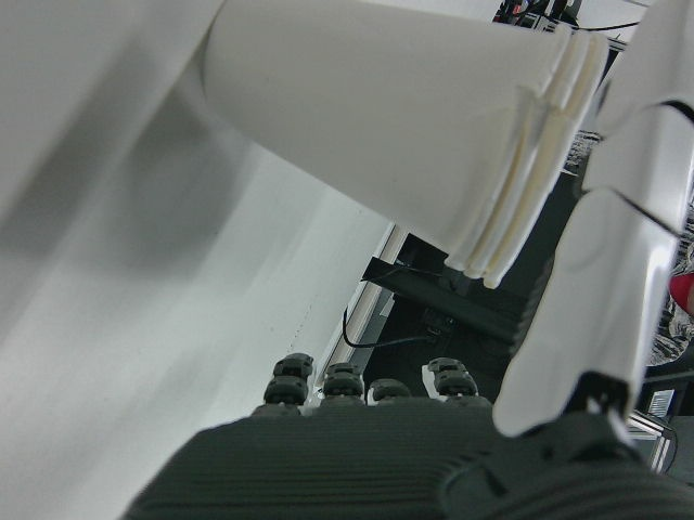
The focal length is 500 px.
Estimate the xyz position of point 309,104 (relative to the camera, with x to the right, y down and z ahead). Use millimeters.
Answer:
(-12, -48, 152)

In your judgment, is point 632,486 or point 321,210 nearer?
point 632,486

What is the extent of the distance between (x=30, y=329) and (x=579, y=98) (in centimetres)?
16.7

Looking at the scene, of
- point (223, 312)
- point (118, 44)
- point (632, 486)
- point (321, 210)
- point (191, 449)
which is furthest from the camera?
point (321, 210)

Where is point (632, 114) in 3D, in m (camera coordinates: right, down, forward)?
(0.047, -0.025, 0.083)

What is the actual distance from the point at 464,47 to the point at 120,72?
0.313 feet

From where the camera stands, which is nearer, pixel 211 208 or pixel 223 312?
pixel 211 208

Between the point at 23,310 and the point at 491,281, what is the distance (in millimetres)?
137

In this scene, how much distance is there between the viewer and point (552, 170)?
0.446ft

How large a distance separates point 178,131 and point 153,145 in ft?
0.037

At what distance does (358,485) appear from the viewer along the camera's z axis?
80 millimetres

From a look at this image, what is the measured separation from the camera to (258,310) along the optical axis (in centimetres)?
30.8

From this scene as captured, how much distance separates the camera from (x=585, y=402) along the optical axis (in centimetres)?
7.5

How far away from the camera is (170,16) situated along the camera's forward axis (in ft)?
0.483

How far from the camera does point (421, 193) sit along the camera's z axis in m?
0.146

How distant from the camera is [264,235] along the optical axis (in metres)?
0.269

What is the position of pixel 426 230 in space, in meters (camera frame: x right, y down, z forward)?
(0.024, -0.010, 0.156)

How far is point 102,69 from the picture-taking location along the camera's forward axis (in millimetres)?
134

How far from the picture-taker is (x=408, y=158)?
14.3 cm

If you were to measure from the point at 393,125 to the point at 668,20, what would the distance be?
0.070m

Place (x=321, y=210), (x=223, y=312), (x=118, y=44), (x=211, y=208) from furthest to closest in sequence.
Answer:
1. (x=321, y=210)
2. (x=223, y=312)
3. (x=211, y=208)
4. (x=118, y=44)

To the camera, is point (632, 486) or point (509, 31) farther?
point (509, 31)

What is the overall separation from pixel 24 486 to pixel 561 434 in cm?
18.0
